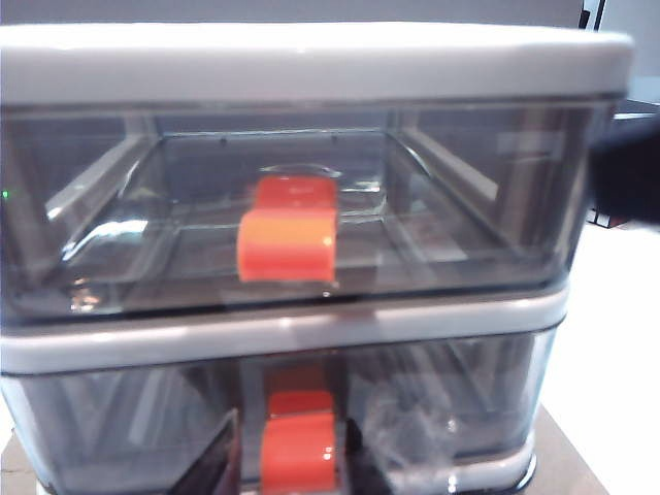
pixel (15, 359) z distance from camera = 3 in.
lens-to-pixel (267, 324) distance = 4 in.
depth difference (pixel (591, 304) farther than pixel (206, 314)) = 15 in.
